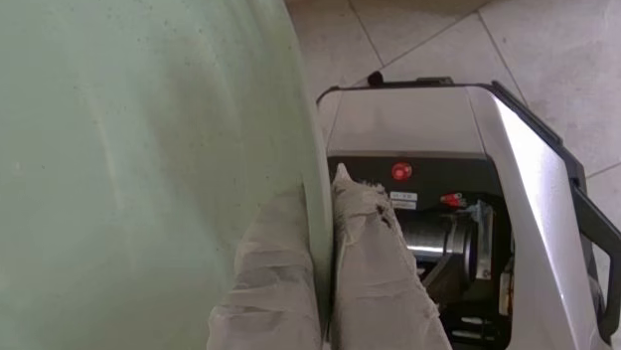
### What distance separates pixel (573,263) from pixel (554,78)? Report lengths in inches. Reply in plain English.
Straight-line distance, pixel (573,263) to pixel (554,78): 13.2 in.

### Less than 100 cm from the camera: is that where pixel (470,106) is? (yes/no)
Yes.

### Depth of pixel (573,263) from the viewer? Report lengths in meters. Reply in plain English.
The range from the camera to pixel (573,263) is 0.859 m.

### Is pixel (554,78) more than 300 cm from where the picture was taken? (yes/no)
No.

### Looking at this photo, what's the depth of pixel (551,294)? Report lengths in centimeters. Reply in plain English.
The distance from the camera to pixel (551,294) is 86.1 cm.

